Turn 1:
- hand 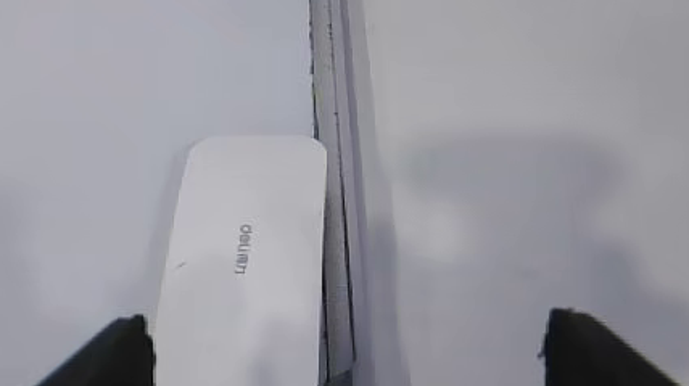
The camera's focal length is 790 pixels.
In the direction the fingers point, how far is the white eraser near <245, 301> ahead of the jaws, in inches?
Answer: 6.3 in
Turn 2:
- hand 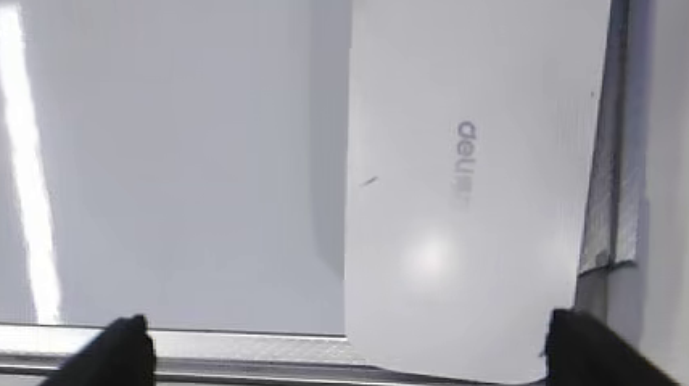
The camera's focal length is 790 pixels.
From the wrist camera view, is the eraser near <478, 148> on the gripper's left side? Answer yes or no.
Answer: no
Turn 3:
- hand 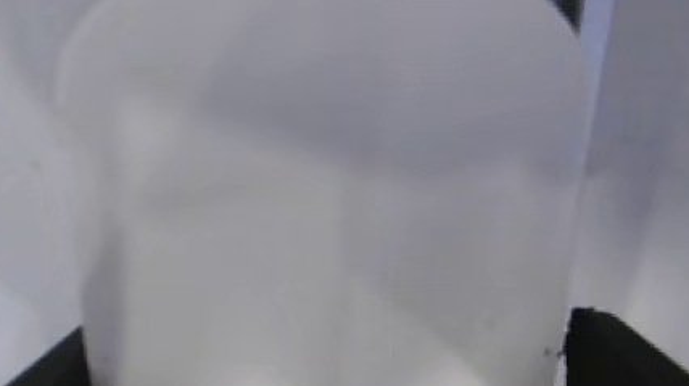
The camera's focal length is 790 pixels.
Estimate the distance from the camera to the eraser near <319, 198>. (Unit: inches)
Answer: 3.7 in
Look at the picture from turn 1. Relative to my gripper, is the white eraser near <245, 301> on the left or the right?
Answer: left
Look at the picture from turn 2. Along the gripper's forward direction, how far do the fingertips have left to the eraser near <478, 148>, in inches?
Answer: 3.6 in
